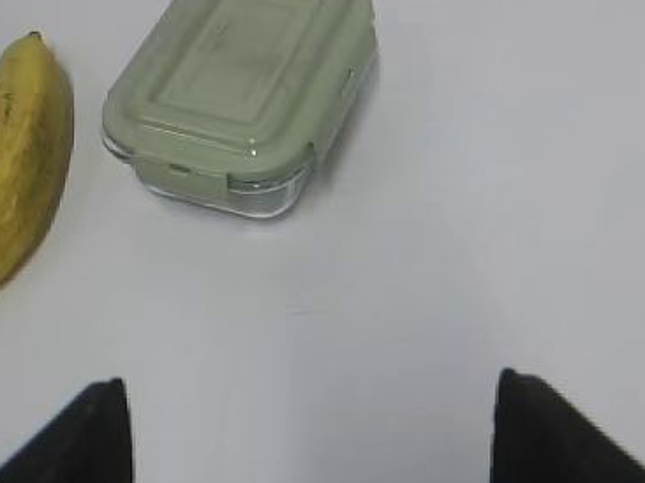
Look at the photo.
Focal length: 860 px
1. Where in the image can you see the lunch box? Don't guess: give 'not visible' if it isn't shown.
245,80
